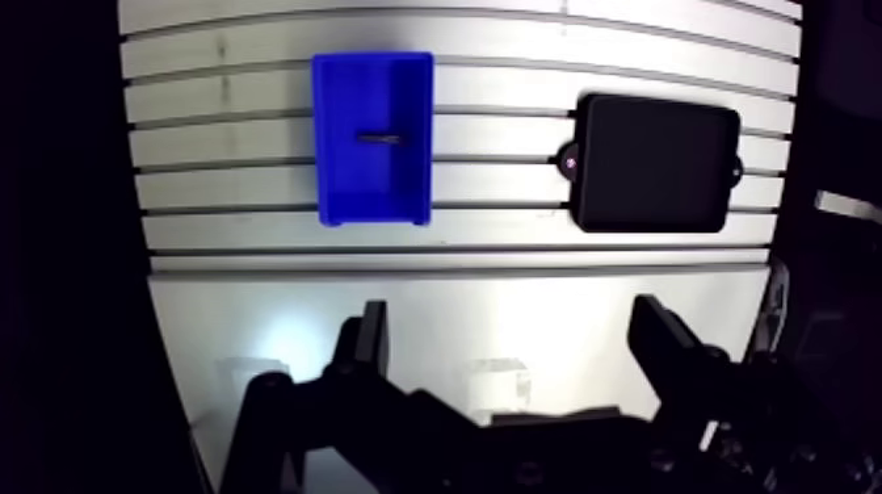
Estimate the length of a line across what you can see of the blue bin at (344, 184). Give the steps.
Physical span ≈ 10.2 cm
Edge pixels: (315, 139), (432, 138)
Apparent span = √((432 − 315)² + (139 − 138)²) = 117 px
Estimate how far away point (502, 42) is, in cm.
46.4
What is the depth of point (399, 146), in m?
0.493
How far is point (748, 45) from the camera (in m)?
0.461
